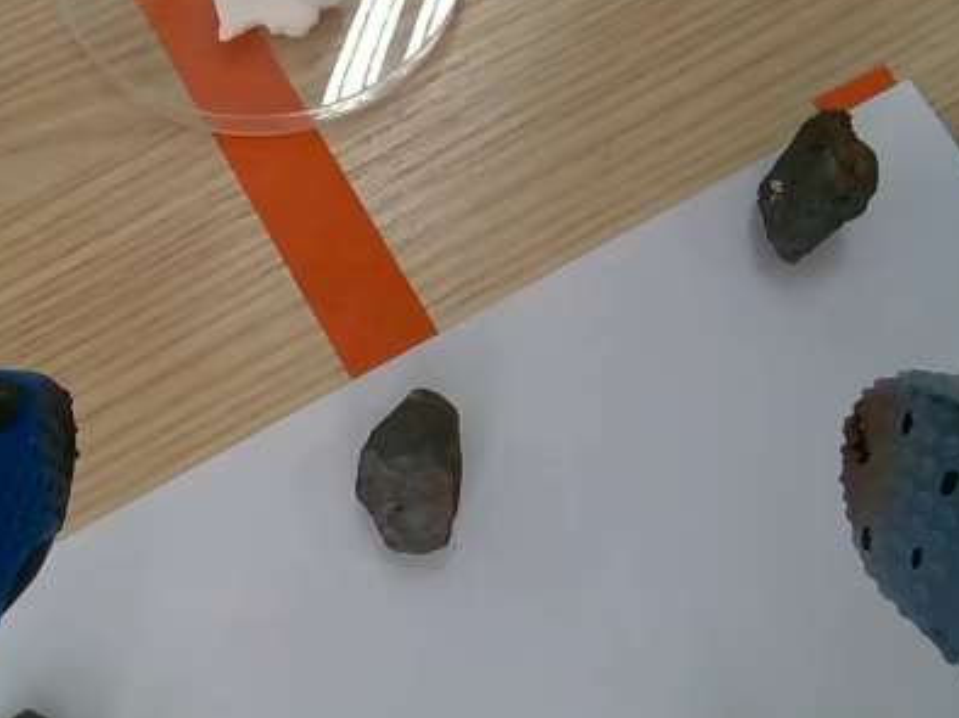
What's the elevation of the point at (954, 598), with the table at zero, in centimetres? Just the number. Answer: 9
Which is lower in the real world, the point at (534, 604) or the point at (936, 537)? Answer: point at (534, 604)
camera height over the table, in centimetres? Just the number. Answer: 19
